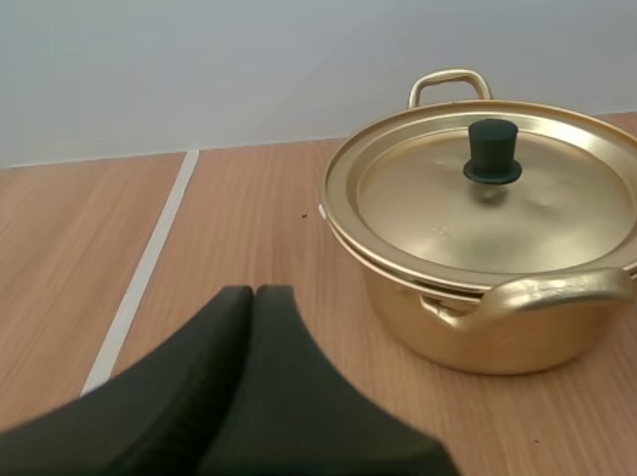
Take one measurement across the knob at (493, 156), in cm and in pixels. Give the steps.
Real size: about 3.1 cm
Edges: (493, 119), (493, 183)
Size in pixels = 183 - 119 = 64 px
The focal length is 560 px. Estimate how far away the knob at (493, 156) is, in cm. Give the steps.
Depth = focal length * real size / size in pixels = 560 * 3.1 / 64 = 27.1 cm
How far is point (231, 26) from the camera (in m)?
0.440
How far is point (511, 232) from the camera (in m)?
0.243
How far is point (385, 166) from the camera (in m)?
0.307
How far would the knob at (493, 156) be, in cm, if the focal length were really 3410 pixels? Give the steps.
Depth = focal length * real size / size in pixels = 3410 * 3.1 / 64 = 165.2 cm
